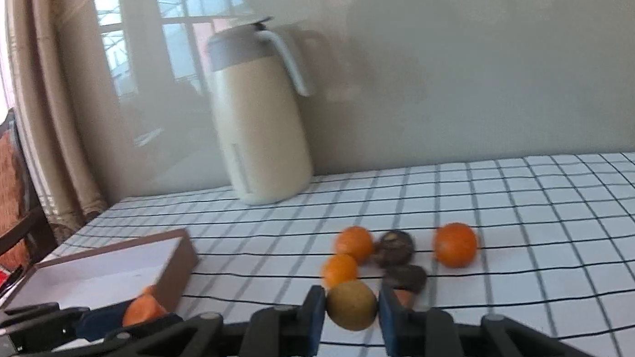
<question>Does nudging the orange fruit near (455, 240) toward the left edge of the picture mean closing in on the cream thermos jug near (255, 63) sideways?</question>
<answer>yes</answer>
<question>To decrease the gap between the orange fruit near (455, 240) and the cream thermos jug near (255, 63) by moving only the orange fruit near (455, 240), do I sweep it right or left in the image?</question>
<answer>left</answer>
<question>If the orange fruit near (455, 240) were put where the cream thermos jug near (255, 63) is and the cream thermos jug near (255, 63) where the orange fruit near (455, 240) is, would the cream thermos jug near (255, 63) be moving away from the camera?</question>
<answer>no</answer>
